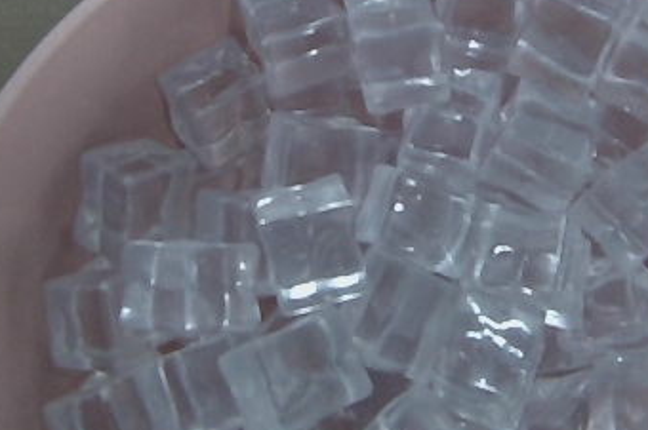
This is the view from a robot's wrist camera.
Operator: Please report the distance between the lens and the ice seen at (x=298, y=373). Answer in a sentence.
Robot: The camera is 19.7 cm from the ice seen at (x=298, y=373).
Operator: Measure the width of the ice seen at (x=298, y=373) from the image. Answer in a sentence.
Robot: That'd be about 2.9 cm.
